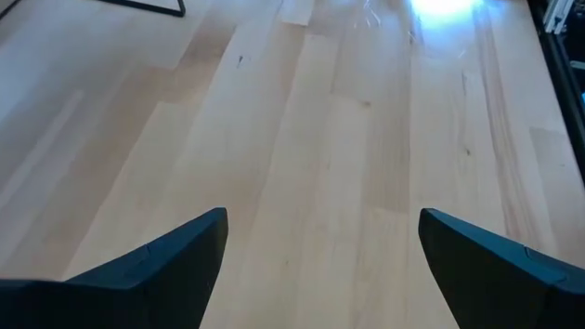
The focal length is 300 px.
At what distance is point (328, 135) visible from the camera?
1.074 feet

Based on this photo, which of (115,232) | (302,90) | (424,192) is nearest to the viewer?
(115,232)

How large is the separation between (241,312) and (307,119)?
20.3 centimetres

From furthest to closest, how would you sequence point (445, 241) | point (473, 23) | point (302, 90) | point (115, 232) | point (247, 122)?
point (473, 23)
point (302, 90)
point (247, 122)
point (115, 232)
point (445, 241)

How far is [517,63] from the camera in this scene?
40.3 cm

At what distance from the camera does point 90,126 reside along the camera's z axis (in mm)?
315

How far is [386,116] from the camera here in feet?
1.130

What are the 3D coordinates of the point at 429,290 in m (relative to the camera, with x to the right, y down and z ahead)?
(0.118, 0.108, 0.255)

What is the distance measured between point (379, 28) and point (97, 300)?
1.496 ft

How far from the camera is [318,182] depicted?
299mm

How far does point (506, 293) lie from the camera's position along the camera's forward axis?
0.220 ft

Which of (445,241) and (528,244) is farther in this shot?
(528,244)

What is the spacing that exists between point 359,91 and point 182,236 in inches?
12.57

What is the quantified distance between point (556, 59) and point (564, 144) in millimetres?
148

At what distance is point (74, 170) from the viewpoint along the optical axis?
0.290 metres

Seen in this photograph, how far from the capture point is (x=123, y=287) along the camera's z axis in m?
0.054

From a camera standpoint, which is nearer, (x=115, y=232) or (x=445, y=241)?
(x=445, y=241)

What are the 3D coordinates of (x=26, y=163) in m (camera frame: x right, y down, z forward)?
(-0.259, -0.001, 0.291)

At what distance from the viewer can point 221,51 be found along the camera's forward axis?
38.0 centimetres

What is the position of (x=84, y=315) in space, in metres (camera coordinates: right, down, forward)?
(-0.031, 0.023, 0.045)

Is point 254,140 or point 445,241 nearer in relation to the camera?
point 445,241

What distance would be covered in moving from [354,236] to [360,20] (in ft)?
1.025

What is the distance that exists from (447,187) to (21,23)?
21.61 inches
